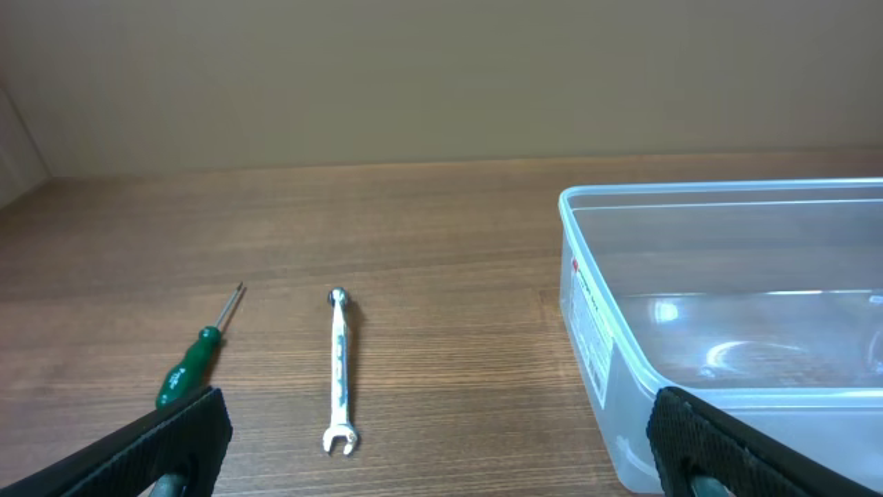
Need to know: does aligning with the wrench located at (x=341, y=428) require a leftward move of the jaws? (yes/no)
Yes.
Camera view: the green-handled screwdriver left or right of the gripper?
Left.
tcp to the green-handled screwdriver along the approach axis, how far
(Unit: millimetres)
155 millimetres.
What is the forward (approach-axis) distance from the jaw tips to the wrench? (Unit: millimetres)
124 millimetres.
